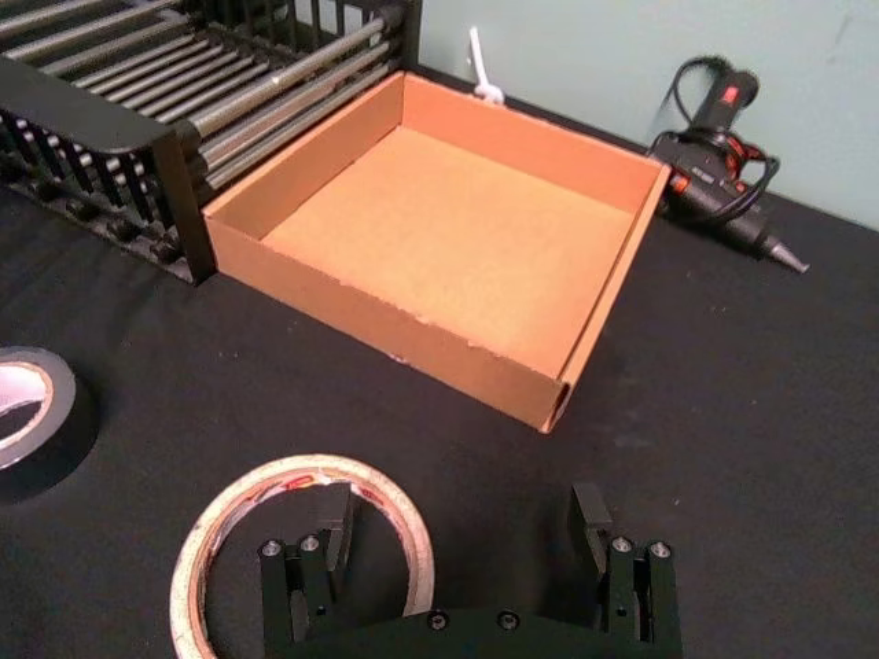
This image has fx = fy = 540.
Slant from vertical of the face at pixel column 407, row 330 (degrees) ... 2
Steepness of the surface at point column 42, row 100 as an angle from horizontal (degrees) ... 2
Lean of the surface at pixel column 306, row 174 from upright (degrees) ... 0
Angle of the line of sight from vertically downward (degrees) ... 41
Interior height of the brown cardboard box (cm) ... 3.8
